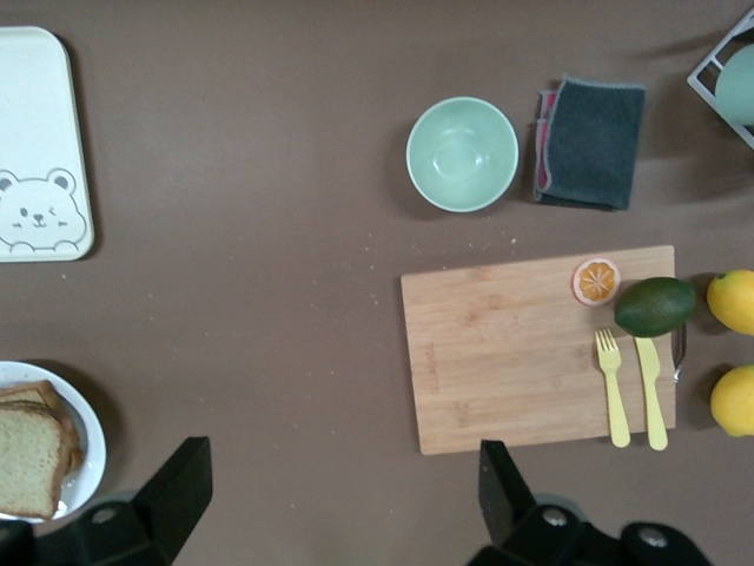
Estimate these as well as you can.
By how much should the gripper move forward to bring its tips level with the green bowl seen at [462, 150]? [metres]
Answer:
0.381m.
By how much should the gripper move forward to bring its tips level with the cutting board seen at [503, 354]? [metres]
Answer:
0.394m.
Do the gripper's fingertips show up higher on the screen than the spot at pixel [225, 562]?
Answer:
Yes.
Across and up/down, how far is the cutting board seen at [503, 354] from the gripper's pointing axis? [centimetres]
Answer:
Right: 16.8cm; down: 7.2cm.
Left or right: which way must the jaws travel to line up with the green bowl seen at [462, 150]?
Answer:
Right.
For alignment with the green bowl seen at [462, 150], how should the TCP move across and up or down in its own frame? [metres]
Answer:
Right: 0.109m; up: 0.172m.
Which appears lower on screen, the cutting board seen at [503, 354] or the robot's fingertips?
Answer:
The robot's fingertips.
